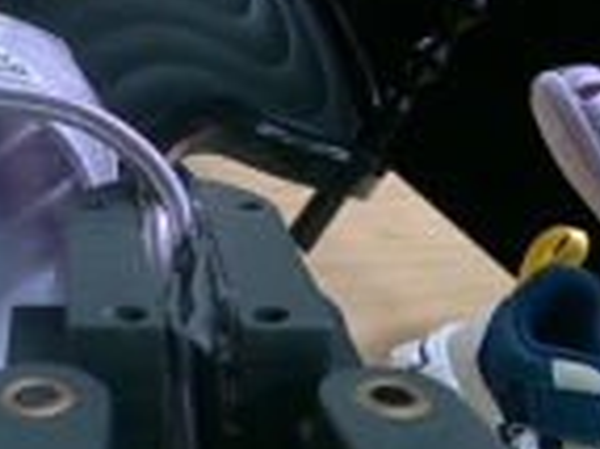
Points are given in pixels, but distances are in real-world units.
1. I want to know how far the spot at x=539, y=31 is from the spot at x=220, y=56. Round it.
Approximately 112 centimetres.
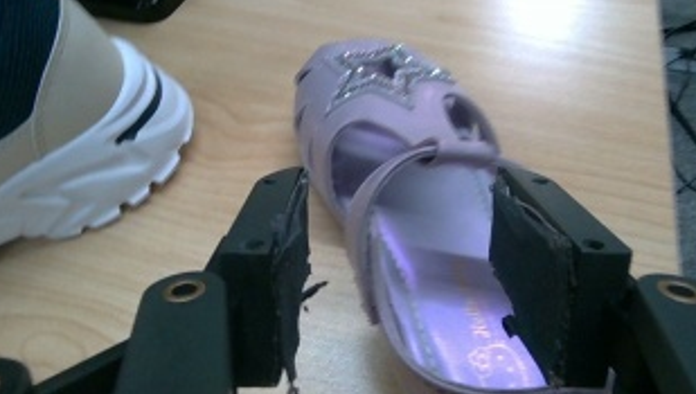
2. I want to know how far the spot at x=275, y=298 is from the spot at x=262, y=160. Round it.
Approximately 15 centimetres.
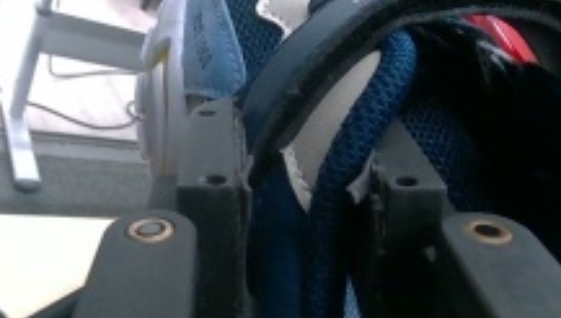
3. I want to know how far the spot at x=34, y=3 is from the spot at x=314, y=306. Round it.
Approximately 173 centimetres.
